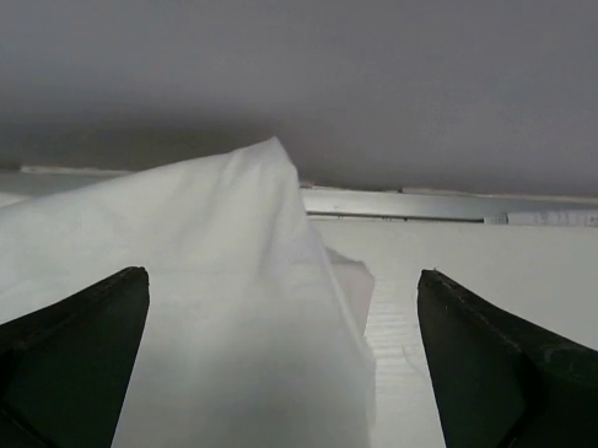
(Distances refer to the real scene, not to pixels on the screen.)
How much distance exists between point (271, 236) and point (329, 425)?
0.117 metres

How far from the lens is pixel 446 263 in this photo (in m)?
0.386

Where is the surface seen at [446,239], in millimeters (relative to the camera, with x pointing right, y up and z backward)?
(120, -13, -391)

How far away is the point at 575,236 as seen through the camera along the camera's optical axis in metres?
0.408

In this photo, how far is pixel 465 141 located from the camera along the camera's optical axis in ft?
1.086

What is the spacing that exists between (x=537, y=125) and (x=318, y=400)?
220mm

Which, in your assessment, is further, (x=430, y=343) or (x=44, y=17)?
(x=44, y=17)

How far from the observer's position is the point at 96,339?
0.371 ft

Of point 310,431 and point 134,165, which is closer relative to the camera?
point 310,431

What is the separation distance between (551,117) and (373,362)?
20.5 centimetres

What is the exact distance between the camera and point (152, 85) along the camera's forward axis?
0.868 feet

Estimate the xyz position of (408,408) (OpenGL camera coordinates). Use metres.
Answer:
(0.080, -0.135, -0.351)

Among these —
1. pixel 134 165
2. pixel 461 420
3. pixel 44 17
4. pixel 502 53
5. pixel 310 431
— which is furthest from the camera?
pixel 134 165

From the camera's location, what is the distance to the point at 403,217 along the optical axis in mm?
399

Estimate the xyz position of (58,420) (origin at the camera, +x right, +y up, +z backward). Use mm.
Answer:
(-48, -40, -96)

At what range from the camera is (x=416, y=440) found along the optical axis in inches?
13.62

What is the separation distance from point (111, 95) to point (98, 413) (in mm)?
207

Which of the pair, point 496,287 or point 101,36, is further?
point 496,287

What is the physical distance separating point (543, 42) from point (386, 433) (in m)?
0.269

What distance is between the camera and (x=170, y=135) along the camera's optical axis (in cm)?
32.1

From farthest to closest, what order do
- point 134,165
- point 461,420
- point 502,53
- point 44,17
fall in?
point 134,165 → point 502,53 → point 44,17 → point 461,420

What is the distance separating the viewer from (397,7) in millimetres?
207

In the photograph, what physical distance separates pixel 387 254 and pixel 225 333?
156 millimetres
